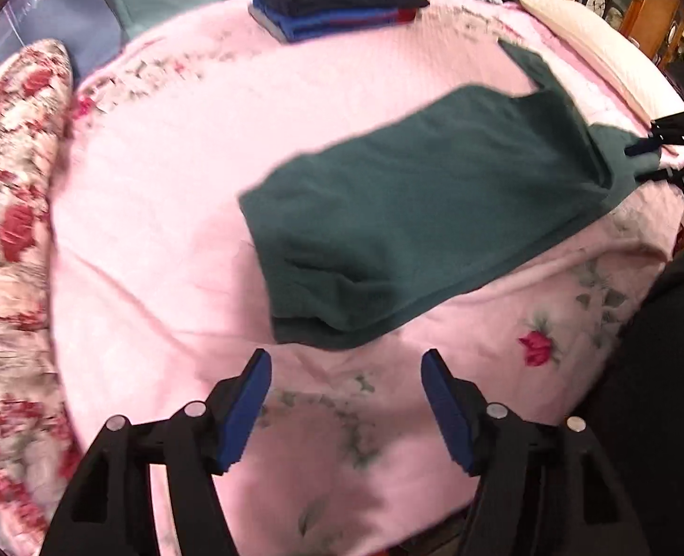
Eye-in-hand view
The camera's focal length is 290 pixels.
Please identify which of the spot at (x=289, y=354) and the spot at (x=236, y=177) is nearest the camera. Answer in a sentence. That's the spot at (x=289, y=354).
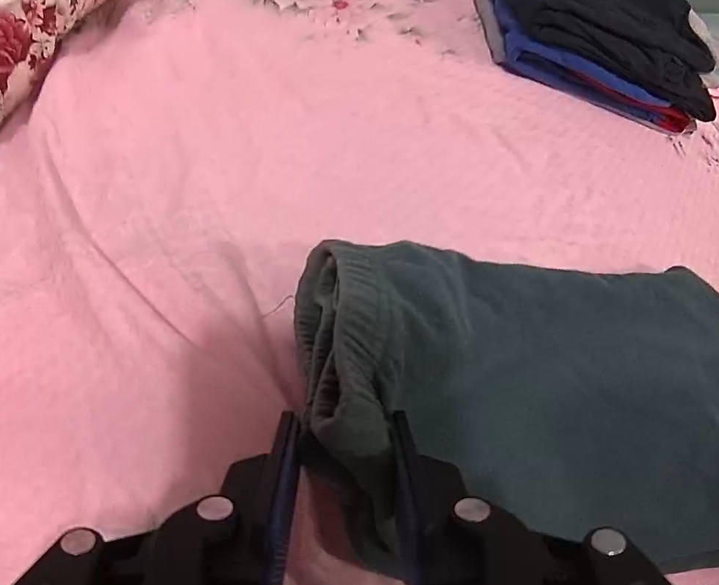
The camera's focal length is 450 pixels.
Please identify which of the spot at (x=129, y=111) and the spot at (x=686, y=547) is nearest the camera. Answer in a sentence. That's the spot at (x=686, y=547).
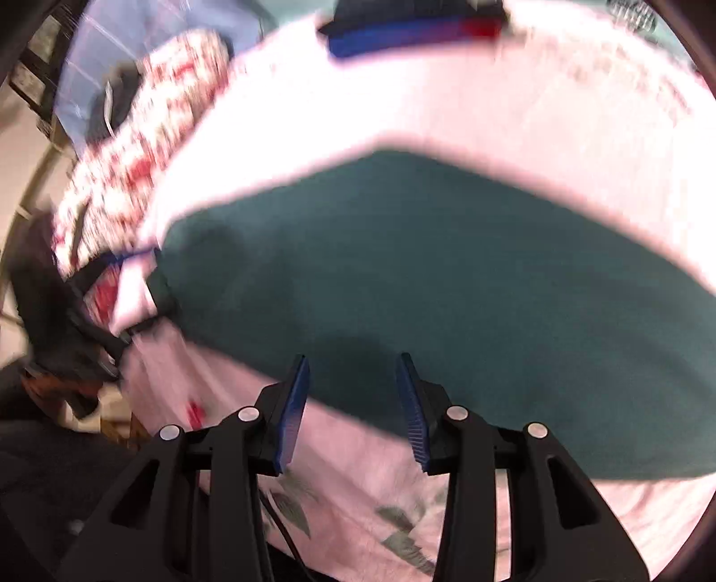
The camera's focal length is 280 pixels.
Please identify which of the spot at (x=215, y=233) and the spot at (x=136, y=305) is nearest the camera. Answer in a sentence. That's the spot at (x=215, y=233).
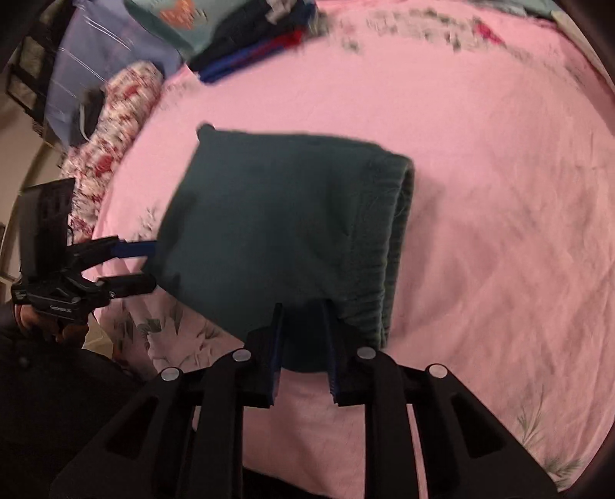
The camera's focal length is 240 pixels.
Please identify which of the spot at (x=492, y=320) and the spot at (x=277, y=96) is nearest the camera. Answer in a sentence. That's the spot at (x=492, y=320).
